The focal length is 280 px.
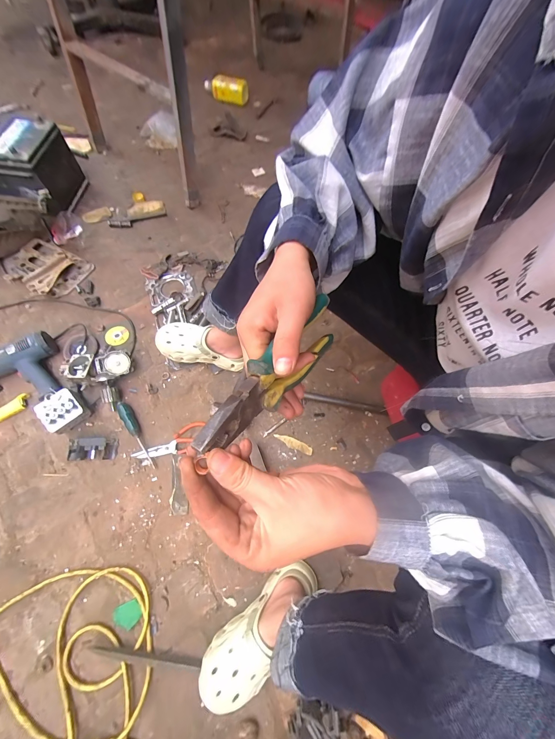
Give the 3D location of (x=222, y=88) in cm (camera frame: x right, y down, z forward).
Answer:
(-22.1, -113.0, 110.9)

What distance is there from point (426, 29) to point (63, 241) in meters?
0.993

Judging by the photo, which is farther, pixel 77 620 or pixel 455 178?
pixel 77 620

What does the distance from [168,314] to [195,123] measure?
36.57 inches

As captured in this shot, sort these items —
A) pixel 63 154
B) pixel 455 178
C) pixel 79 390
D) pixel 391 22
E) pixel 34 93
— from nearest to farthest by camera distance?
pixel 455 178
pixel 391 22
pixel 79 390
pixel 63 154
pixel 34 93

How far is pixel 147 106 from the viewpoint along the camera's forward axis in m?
0.989

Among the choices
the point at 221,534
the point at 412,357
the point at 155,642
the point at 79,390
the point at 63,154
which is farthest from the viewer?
the point at 63,154

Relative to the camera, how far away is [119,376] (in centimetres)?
71.5

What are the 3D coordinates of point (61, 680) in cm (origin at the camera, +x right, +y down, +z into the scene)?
(-39.8, 57.3, 50.7)

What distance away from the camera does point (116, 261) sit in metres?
0.863

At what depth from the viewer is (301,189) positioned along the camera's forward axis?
0.275m

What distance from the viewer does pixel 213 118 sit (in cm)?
118.2

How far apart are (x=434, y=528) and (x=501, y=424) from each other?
0.101 meters

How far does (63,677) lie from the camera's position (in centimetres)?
50.9

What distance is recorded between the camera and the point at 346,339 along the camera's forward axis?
85.4 cm

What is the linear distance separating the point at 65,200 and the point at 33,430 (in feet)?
2.394

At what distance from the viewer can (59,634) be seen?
1.743 feet

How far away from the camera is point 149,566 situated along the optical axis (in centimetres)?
58.7

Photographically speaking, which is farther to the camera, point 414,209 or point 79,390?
point 79,390

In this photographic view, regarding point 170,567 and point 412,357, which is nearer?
point 412,357

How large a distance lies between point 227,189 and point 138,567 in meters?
1.204

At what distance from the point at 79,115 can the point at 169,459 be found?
4.344 ft

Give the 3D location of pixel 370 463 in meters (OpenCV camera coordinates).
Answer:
(0.241, 0.245, 0.714)
